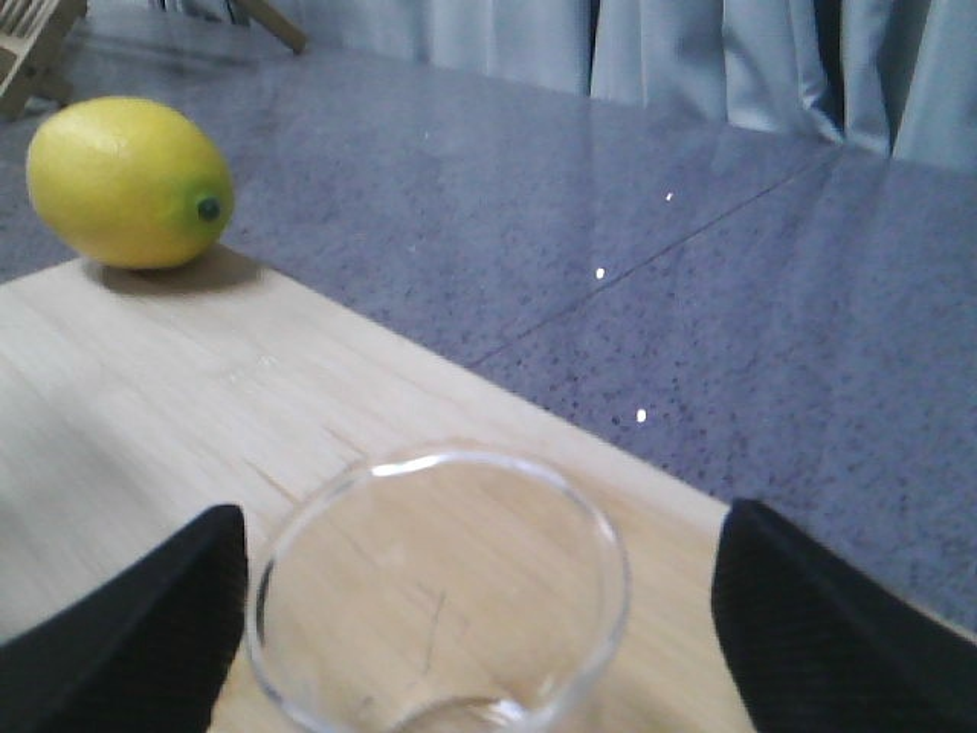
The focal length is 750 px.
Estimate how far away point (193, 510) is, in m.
0.191
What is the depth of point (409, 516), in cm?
18.2
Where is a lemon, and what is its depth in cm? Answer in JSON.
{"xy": [130, 184], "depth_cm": 26.6}
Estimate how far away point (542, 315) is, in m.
0.306
